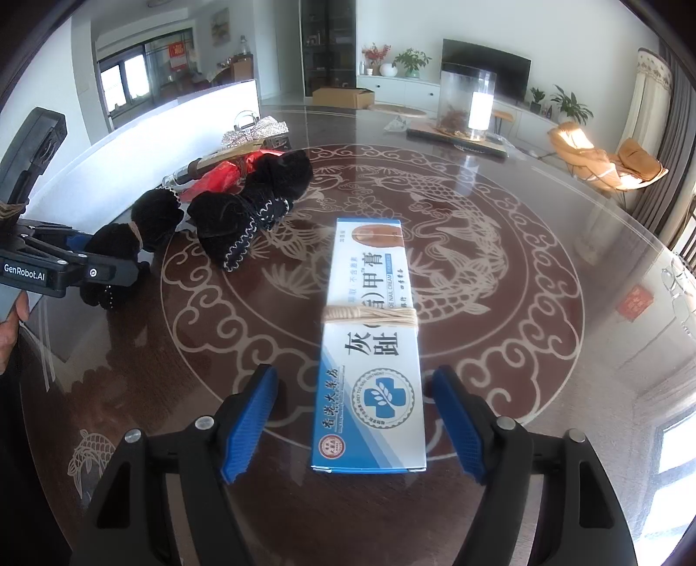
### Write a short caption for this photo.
Gripper reaching for a small medicine box

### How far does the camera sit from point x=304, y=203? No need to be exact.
217 mm

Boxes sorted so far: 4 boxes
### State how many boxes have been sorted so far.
4 boxes

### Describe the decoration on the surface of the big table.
The dark, glossy surface has a large circular design in a pale colour, with curling scrolls around its border.

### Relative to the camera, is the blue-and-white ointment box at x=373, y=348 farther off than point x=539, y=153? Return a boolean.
false

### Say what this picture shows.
A blue-and-white box with a band around it lies on a dark patterned table between two gripper jaws, with a bright living room behind.

